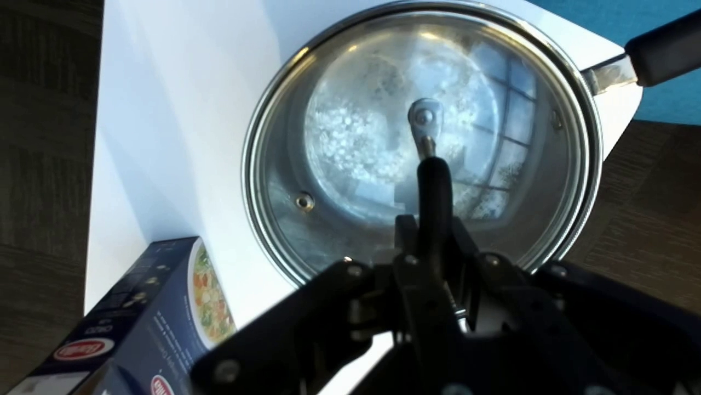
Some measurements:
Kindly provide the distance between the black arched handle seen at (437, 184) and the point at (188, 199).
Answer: 22.2 cm
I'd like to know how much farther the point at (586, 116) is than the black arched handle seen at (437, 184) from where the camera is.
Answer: 2.9 cm
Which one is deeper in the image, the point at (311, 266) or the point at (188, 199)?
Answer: the point at (188, 199)
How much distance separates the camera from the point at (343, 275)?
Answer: 11.7 cm
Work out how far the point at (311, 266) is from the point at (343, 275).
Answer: 11.2 cm
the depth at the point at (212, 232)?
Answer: 32.5 cm
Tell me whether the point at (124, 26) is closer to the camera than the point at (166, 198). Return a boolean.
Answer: true
